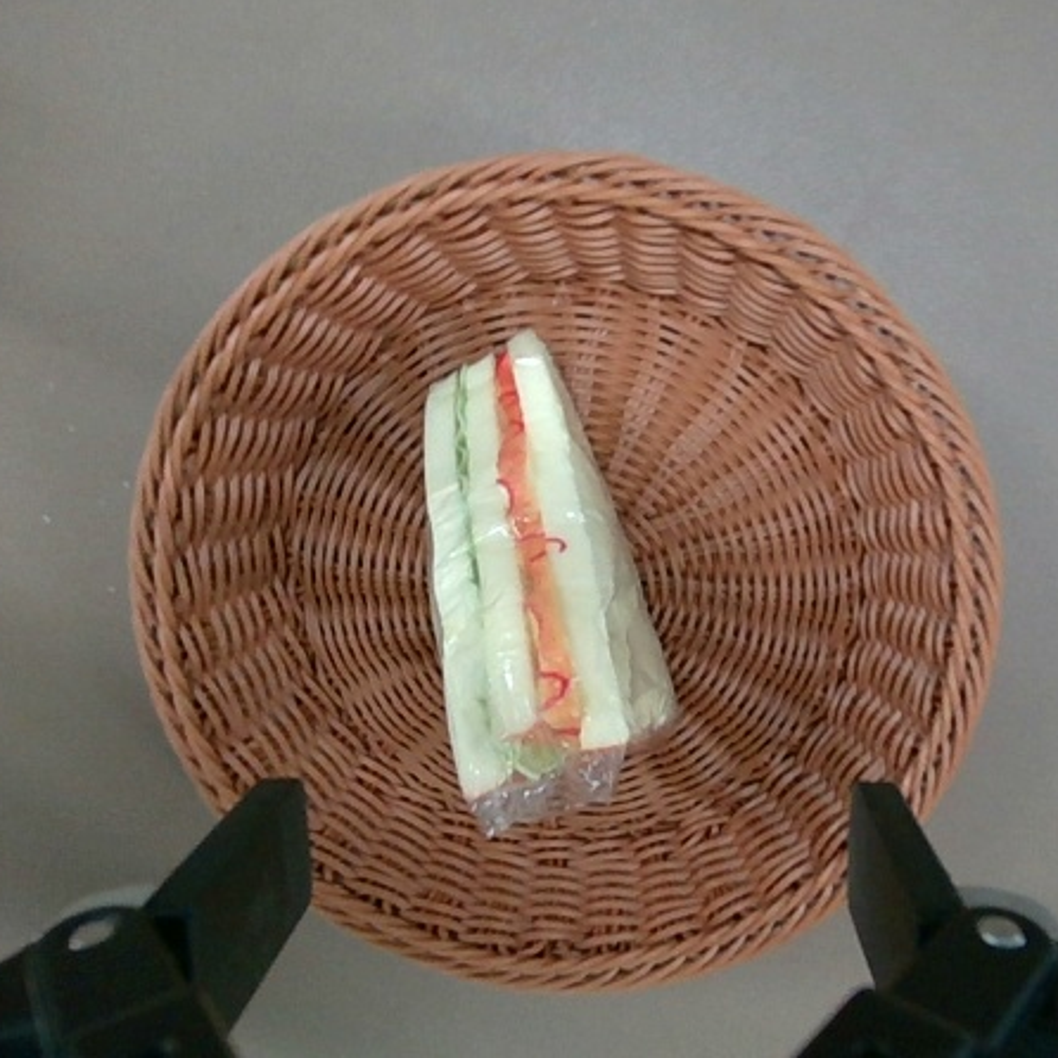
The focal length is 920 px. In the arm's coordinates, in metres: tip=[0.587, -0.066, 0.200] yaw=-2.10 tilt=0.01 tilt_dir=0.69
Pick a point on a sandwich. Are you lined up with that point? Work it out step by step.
Sandwich: at (534, 587)
Going straight down, the gripper lands at: (610, 645)
Gap right in the image ≈ -0.021 m
Gap up in the image ≈ 0.013 m
Image right, in the arm's axes = (cos(yaw), sin(yaw)) = (cos(-2.10), sin(-2.10)) = (-0.505, -0.863)
Image up, in the arm's axes = (-sin(yaw), cos(yaw)) = (0.863, -0.505)
Move = gap right × image right + gap up × image up = -0.021 × (-0.505, -0.863) + 0.013 × (0.863, -0.505) = (0.022, 0.012) m
Goal = tip + move = (0.587, -0.066) + (0.022, 0.012) = (0.609, -0.054) m
Distance to move = √(0.022² + 0.012²) = 0.025 m
Lined up (within 0.02 m)? 0.025 ≥ 0.02, so no
